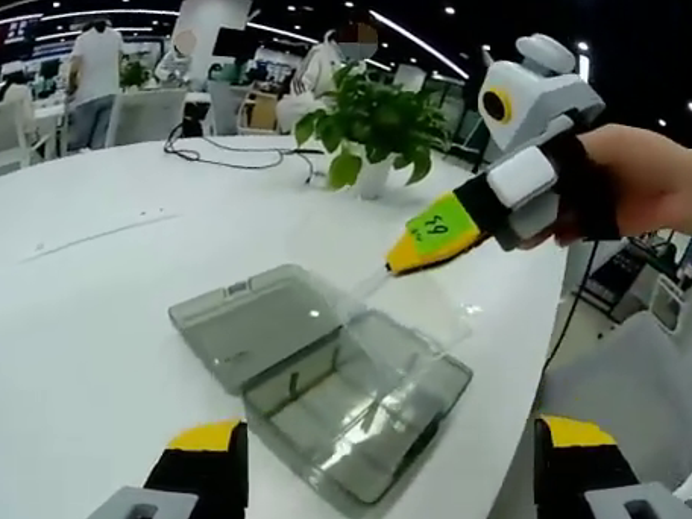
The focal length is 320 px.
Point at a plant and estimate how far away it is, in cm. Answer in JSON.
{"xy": [392, 122], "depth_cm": 59.4}
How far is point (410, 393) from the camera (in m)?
0.287
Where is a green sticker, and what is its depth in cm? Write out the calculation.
Location: (446, 220)
Endpoints: (415, 238), (464, 211)
Apparent span = √((464 − 415)² + (238 − 211)²) = 56 px
Real span ≈ 2.8 cm
Distance = focal length × real span / apparent span = 320 × 2.8 / 56 = 16.0 cm
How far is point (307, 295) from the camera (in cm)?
33.3
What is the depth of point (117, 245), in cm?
31.9
